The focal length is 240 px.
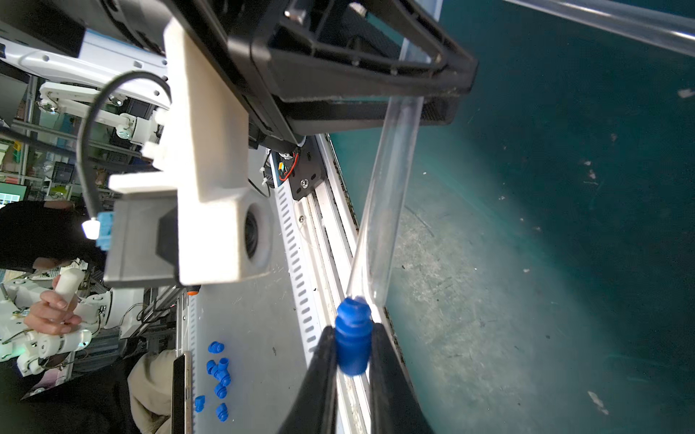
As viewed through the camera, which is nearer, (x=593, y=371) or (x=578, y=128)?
(x=593, y=371)

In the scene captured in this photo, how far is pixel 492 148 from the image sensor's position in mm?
217

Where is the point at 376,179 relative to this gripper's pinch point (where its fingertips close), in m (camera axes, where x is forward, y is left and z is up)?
(0.009, -0.012, 0.060)

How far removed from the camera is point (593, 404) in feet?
0.51

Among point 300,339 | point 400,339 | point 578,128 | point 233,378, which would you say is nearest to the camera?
point 578,128

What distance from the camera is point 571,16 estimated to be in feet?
0.65

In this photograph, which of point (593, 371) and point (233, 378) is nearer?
point (593, 371)

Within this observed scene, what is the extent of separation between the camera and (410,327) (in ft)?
0.77

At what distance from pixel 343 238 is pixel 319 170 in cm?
9.9

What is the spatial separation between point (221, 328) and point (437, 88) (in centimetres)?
53.0

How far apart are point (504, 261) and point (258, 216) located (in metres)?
0.20

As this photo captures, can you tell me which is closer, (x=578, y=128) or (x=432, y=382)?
(x=578, y=128)

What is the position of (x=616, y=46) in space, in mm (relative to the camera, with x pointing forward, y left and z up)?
(176, -196, 106)

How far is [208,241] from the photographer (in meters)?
0.07

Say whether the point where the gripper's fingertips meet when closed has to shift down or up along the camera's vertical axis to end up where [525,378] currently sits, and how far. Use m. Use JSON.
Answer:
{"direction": "down", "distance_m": 0.068}

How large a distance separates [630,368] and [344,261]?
0.23 metres

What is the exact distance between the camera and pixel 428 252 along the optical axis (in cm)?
23.7

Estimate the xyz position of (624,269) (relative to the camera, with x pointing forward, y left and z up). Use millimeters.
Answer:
(156, -177, -40)

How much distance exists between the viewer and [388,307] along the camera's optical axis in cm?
25.4

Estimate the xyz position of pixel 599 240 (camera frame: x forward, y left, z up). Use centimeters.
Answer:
(16.5, -17.1, -2.4)

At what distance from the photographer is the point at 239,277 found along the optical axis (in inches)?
2.91

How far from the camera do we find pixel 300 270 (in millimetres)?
348

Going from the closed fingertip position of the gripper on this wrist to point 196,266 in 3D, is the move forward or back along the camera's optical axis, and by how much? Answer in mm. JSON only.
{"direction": "back", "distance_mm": 21}

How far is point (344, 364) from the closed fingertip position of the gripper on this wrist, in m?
0.01

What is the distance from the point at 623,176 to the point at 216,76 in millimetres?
247

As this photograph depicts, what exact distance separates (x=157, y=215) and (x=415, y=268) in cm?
21.6

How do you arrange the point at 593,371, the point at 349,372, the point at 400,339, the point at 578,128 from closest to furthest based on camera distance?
the point at 349,372
the point at 593,371
the point at 578,128
the point at 400,339
